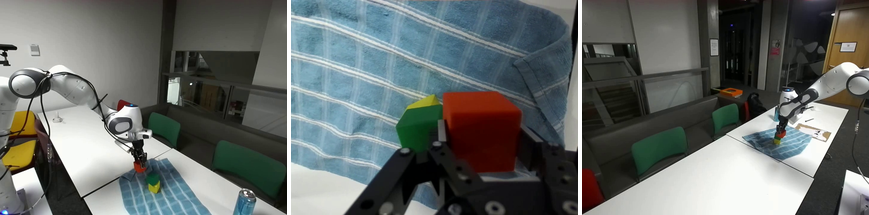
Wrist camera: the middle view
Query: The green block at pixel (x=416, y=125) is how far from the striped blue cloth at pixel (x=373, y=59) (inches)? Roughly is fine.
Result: 5in.
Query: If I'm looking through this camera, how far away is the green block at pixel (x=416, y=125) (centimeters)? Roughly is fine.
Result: 22cm.
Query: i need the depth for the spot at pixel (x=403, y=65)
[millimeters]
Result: 297mm.
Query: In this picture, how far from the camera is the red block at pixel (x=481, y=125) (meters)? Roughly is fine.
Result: 0.14m.
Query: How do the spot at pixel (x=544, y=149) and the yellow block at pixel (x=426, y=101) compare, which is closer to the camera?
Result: The spot at pixel (x=544, y=149).
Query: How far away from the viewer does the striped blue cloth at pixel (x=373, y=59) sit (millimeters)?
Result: 302mm.
